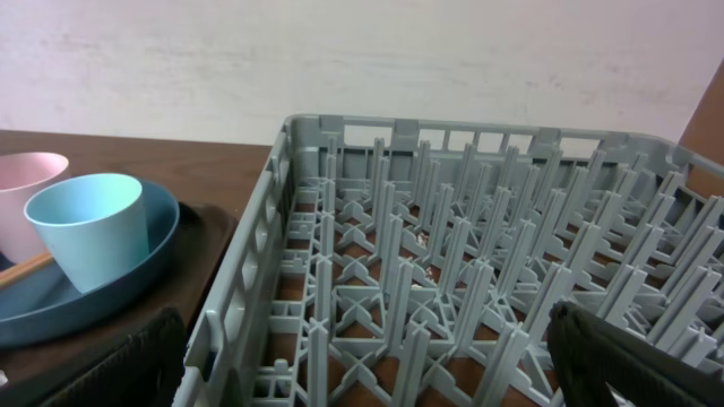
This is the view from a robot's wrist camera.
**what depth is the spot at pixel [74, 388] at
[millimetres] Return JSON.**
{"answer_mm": 60}

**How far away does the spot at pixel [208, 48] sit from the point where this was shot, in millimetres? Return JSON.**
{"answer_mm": 536}

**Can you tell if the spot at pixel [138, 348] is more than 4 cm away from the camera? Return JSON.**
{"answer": true}

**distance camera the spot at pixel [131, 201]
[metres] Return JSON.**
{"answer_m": 0.281}

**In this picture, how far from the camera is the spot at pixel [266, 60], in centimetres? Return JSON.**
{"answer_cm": 54.4}

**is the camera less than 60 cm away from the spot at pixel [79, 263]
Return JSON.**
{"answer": true}

